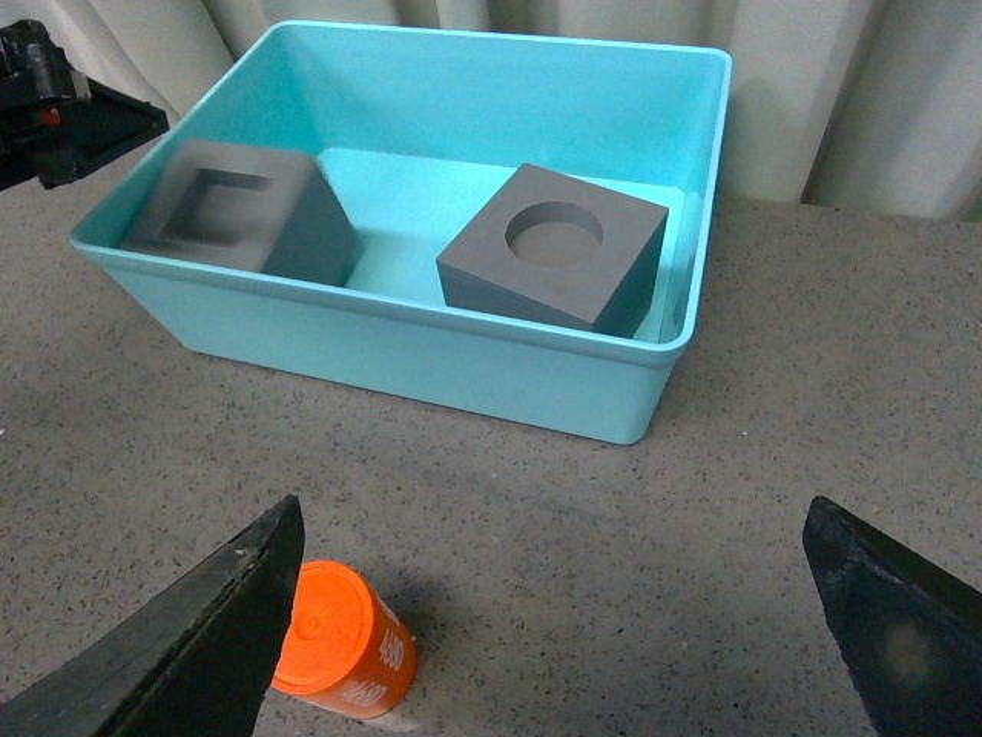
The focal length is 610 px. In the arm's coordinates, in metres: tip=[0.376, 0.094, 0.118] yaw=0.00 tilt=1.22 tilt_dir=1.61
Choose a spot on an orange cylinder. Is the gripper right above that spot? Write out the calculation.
Orange cylinder: pixel (342, 660)
Going straight down, the gripper lands at: (561, 736)
Gap right in the picture: about -0.072 m
Gap up in the picture: about 0.010 m
Picture right, in the arm's axes = (cos(yaw), sin(yaw)) = (cos(0.00), sin(0.00)) = (1.000, 0.000)
Picture up, in the arm's axes = (-sin(yaw), cos(yaw)) = (0.000, 1.000)
Move = gap right * picture right + gap up * picture up = -0.072 * (1.000, 0.000) + 0.010 * (0.000, 1.000) = (-0.072, 0.010) m
New position = tip + move = (0.376, 0.094) + (-0.072, 0.010) = (0.304, 0.104) m
Distance to move = sqrt((-0.072)^2 + 0.010^2) = 0.073 m
Lined up (within 0.02 m)? 0.073 >= 0.02, so no
